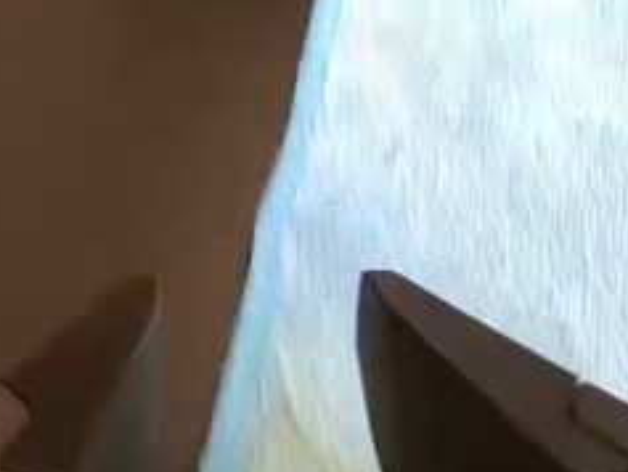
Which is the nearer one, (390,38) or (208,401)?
(208,401)

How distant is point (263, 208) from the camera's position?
171 millimetres

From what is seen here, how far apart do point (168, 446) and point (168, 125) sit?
65mm

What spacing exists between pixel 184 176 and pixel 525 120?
0.073 meters

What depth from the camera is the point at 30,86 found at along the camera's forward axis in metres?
0.175

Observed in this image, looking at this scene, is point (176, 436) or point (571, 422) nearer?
point (571, 422)

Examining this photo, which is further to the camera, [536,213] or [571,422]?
[536,213]

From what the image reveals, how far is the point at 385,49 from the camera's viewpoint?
7.58 inches

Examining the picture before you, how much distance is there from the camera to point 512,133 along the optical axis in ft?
0.613

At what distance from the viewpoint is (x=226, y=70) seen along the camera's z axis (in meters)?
0.184

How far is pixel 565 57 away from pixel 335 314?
0.271 ft

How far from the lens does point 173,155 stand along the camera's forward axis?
17.3 centimetres

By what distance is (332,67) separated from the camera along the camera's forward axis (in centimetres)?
18.8

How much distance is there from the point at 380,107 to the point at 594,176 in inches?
1.77

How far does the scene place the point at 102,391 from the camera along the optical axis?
7.1 cm

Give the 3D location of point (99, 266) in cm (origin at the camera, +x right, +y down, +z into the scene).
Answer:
(-4.1, 0.6, 16.0)

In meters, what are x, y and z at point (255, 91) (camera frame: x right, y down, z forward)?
(-0.013, -0.031, 0.183)

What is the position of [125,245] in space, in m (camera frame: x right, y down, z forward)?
(-0.036, 0.002, 0.163)

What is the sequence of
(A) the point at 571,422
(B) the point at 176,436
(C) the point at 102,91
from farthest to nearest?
(C) the point at 102,91
(B) the point at 176,436
(A) the point at 571,422

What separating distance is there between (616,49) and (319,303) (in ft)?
0.306

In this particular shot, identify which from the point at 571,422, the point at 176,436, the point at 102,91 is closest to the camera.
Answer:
the point at 571,422

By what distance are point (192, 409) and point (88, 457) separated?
0.091 m

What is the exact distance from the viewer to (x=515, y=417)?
0.237 feet
